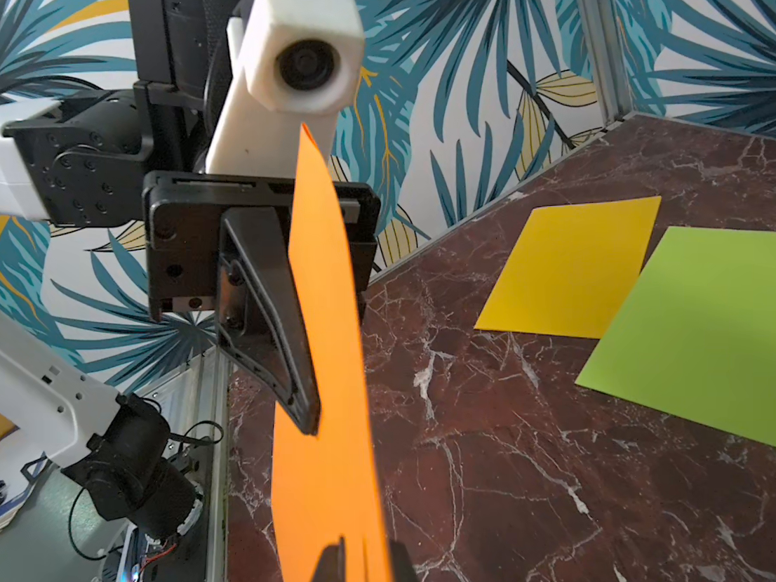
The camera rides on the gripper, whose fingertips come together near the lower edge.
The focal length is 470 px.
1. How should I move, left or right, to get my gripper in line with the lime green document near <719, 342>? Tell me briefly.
Right!
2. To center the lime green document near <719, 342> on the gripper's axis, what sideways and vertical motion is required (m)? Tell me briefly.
The gripper should go 0.288 meters right and 0.113 meters down.
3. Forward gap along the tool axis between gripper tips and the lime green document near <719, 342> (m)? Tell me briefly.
Close to 0.265 meters.
